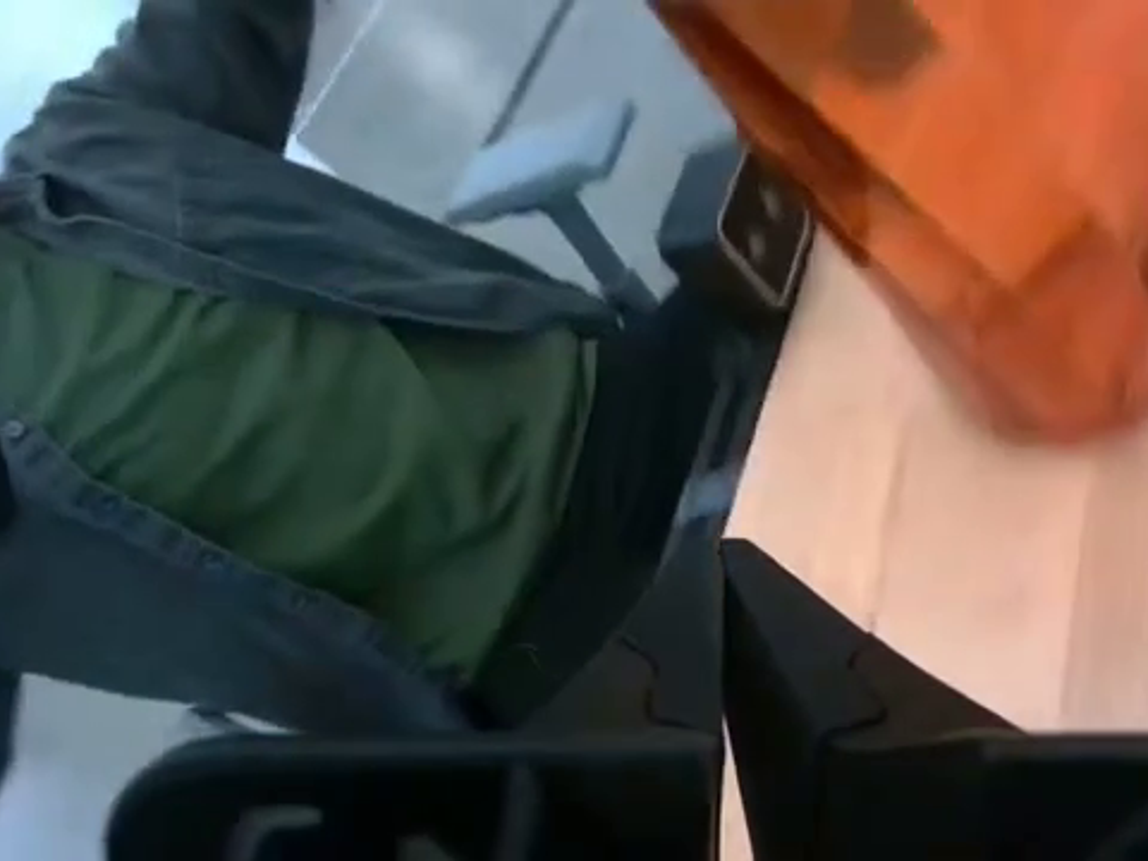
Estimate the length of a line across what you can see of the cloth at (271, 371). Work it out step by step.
Physical size ≈ 45.5 cm
Opposite edges: (59, 254), (553, 527)
Apparent size = √((553 - 59)² + (527 - 254)²) = 564 px
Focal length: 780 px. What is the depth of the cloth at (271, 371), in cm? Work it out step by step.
Depth = focal length × physical size / apparent size = 780 × 45.5 / 564 = 62.9 cm
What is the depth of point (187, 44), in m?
0.653
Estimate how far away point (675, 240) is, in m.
0.251
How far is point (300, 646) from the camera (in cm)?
69.4
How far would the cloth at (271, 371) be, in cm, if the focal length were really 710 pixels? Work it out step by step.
Depth = focal length × physical size / apparent size = 710 × 45.5 / 564 = 57.3 cm
